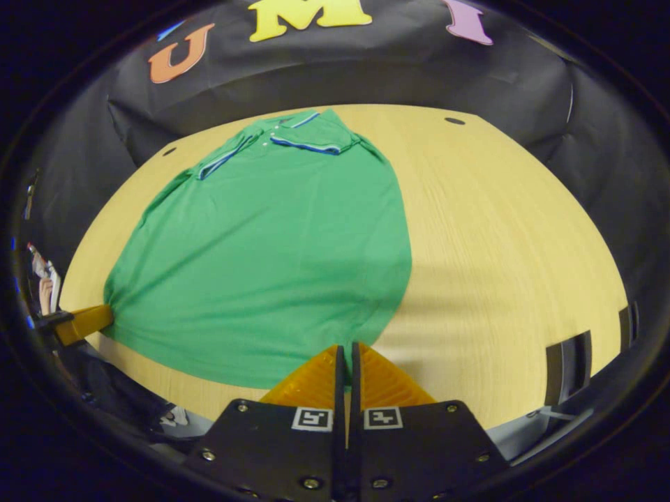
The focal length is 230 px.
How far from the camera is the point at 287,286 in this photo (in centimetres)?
18.0

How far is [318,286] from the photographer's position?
17.7cm

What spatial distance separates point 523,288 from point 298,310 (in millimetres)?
203

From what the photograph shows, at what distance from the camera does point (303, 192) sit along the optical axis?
0.851 feet

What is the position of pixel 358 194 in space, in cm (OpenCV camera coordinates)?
(2.6, -7.2, 24.7)

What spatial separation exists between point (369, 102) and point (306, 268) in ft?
2.134

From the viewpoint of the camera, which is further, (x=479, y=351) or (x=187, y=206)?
(x=187, y=206)

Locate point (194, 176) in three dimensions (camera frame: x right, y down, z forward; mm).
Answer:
(-255, -154, 327)

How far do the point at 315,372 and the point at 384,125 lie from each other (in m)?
0.490

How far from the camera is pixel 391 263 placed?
0.186m

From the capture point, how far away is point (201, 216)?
25.5cm

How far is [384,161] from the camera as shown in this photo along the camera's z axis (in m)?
0.289

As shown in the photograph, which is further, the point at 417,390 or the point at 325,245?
the point at 325,245

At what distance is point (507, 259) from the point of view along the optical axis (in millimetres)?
174

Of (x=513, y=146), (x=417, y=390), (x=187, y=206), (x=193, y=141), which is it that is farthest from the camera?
(x=193, y=141)

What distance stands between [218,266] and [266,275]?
0.057 metres

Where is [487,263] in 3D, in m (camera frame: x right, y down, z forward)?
(0.141, 0.012, 0.175)

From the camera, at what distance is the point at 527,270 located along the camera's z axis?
162mm

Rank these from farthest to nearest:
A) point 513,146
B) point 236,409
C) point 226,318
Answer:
point 513,146 > point 226,318 > point 236,409

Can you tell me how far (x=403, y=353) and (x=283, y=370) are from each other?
0.087 meters

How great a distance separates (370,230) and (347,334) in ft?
0.366

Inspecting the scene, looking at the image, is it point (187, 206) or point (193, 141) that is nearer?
point (187, 206)

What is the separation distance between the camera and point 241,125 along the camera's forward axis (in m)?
0.529
